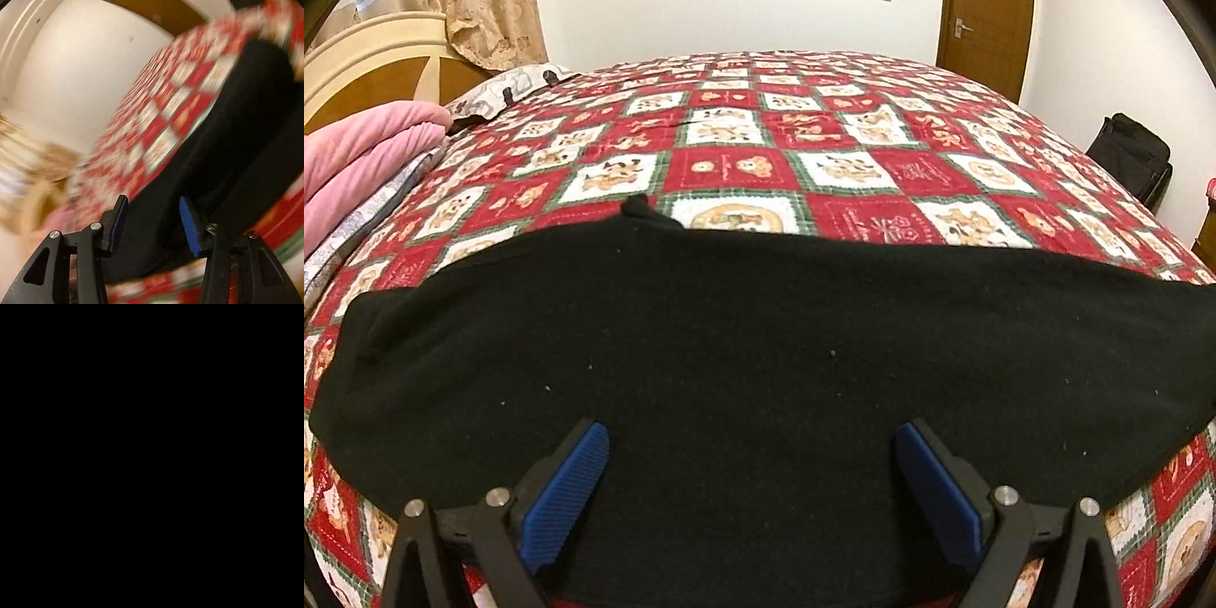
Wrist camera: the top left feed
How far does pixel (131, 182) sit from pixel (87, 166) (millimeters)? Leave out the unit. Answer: 1356
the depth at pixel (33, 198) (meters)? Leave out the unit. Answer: 1.058
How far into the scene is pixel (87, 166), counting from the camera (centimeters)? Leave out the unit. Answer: 150.3
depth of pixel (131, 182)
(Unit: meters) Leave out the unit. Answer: 0.335
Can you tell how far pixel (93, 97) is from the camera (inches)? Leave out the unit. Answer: 78.9
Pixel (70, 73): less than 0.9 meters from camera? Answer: No
